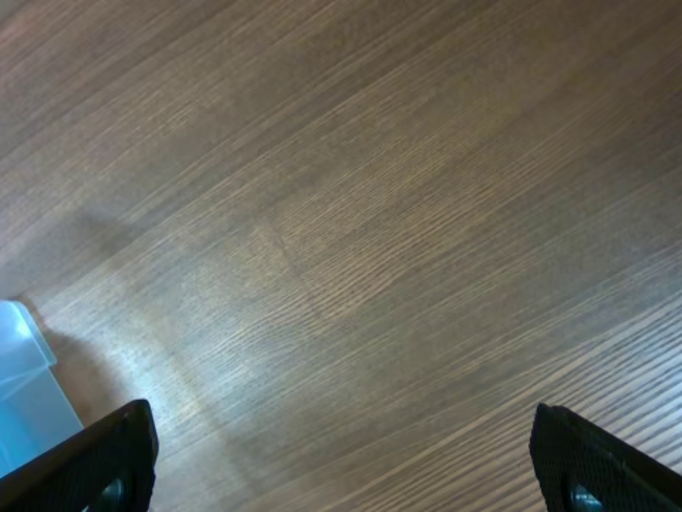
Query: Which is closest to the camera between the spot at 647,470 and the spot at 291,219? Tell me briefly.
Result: The spot at 647,470, it seems.
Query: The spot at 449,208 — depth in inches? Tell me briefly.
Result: The depth is 13.6 inches.
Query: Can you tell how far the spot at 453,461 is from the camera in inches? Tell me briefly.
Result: 13.6 inches.
